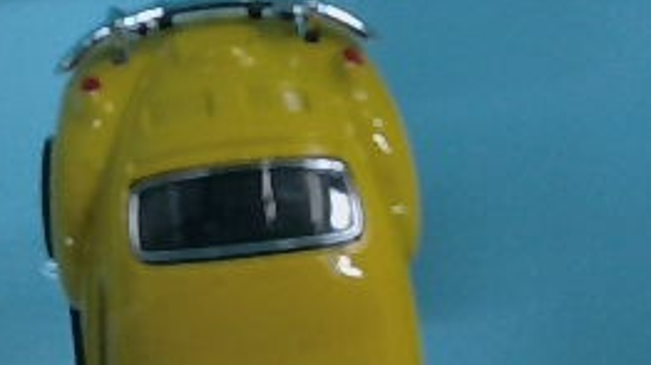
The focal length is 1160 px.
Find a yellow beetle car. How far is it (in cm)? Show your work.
Pixel: (227, 175)
Endpoints: (79, 350), (416, 328)
Size in the image = √((416 - 79)² + (350 - 328)²) = 338 px
True size ≈ 4.2 cm
Distance = focal length × true size / size in the image = 1160 × 4.2 / 338 = 14.4 cm
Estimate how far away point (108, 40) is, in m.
0.155
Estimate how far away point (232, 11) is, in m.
0.156
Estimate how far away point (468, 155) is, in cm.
21.5
